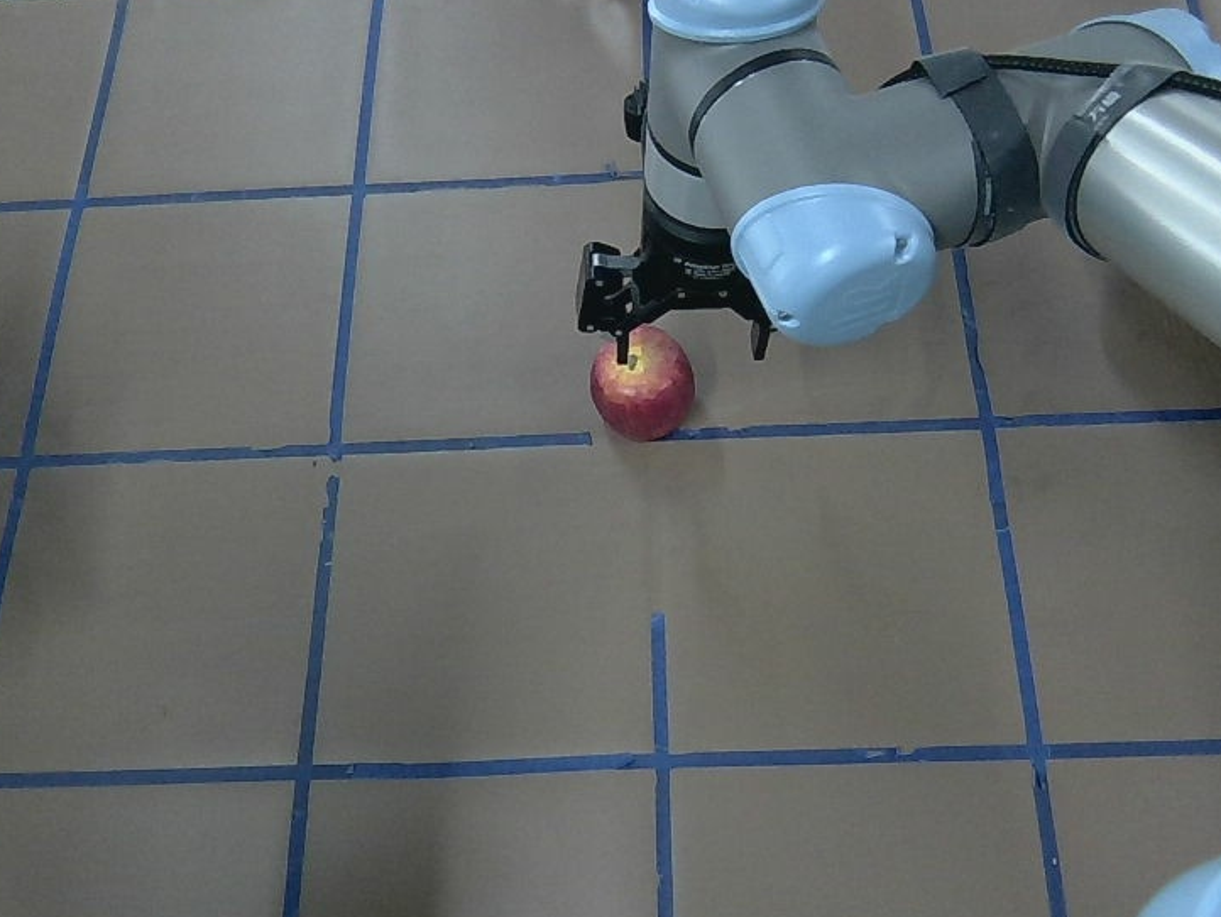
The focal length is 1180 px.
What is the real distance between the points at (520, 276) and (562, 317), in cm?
5.0
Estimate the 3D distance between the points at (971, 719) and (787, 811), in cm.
13.8
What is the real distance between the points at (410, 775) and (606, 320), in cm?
33.2
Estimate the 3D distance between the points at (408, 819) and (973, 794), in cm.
36.9
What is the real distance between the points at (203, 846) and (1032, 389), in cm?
66.5
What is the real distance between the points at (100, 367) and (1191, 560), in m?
0.83
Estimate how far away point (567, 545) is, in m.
0.85
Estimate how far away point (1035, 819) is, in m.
0.76
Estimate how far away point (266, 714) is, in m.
0.81
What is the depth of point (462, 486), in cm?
87.3
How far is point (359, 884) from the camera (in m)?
0.77
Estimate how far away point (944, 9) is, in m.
1.04
